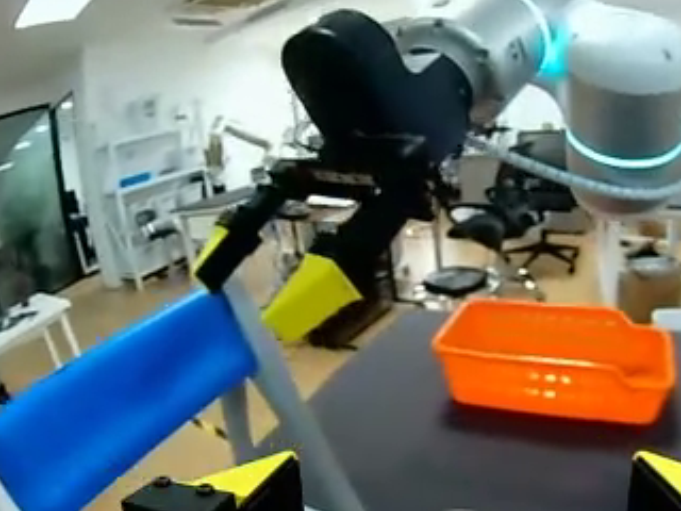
**Question:** Tell me how far into the scene the point at x=537, y=126 sits, measured from the camera.
A. 2.64 m B. 4.68 m
**Answer:** B

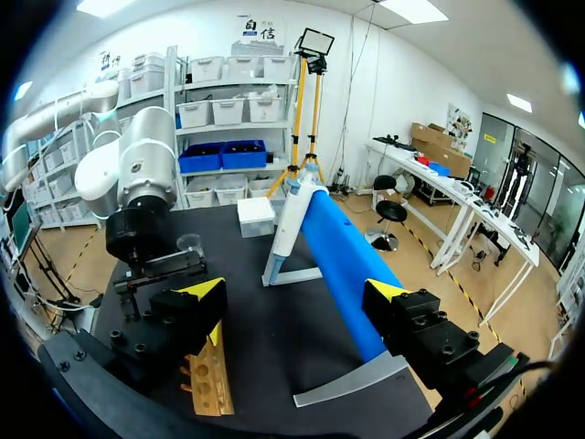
**Question:** Tell me how far into the scene the point at x=438, y=153 sits, measured from the camera.
A. 1.28 m B. 0.41 m C. 2.26 m D. 0.72 m
**Answer:** C

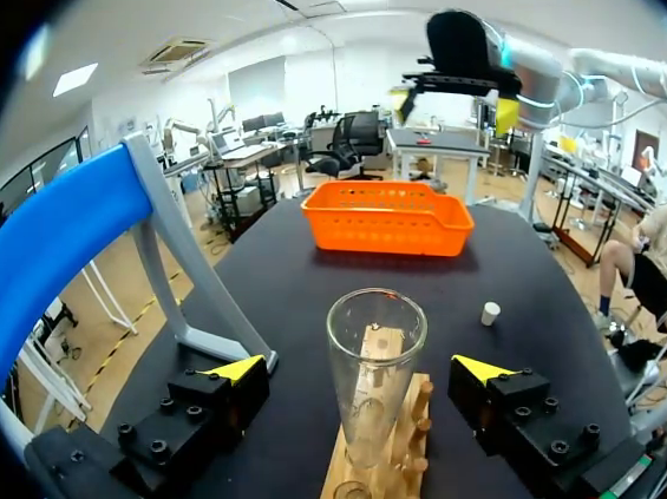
**Question:** Tell me how far into the scene the point at x=273, y=79 sits, measured from the camera.
A. 0.52 m B. 2.21 m C. 4.55 m D. 1.08 m
**Answer:** C

